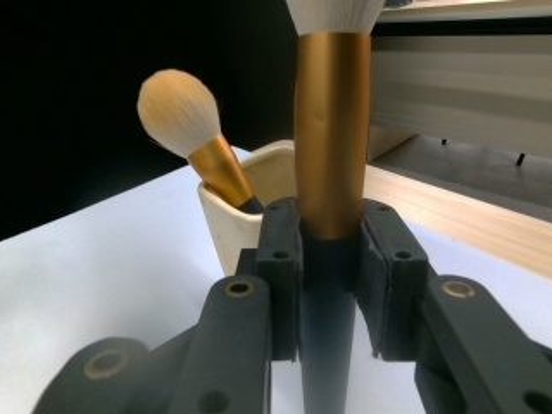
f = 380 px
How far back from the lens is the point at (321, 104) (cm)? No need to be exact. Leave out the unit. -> 7
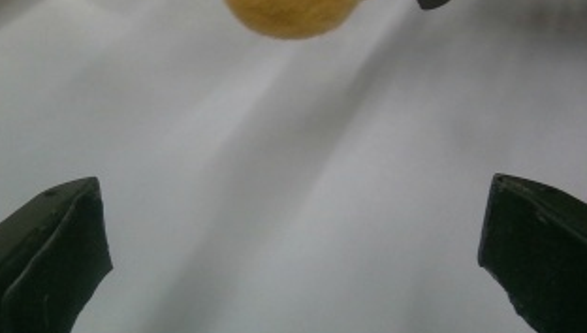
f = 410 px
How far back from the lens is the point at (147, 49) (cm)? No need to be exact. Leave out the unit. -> 21
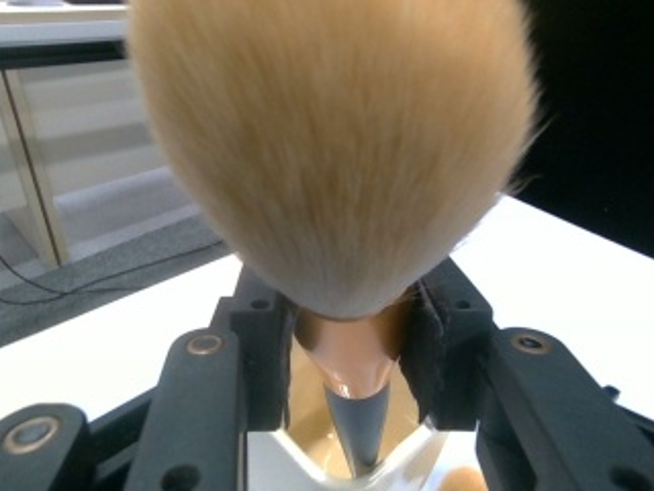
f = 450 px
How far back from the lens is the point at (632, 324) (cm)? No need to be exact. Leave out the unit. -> 40
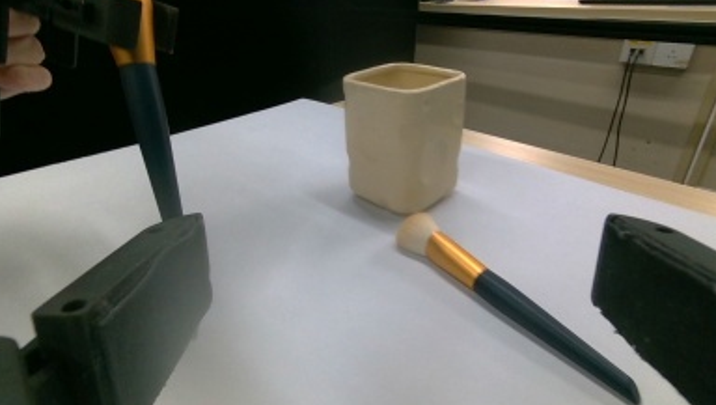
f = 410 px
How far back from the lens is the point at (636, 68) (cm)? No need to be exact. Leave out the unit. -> 120
